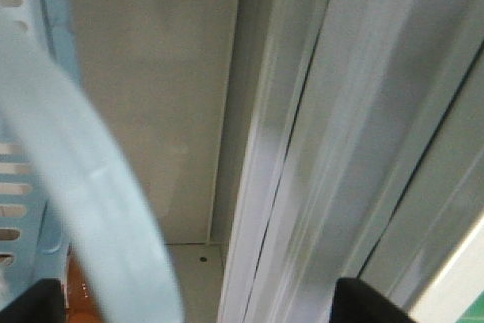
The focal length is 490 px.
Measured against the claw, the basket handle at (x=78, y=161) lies left.
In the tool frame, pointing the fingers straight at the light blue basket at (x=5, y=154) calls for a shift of 12.5 centimeters left and 2.6 centimeters down.
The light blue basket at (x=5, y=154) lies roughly 24.9 centimeters from the fingertips.
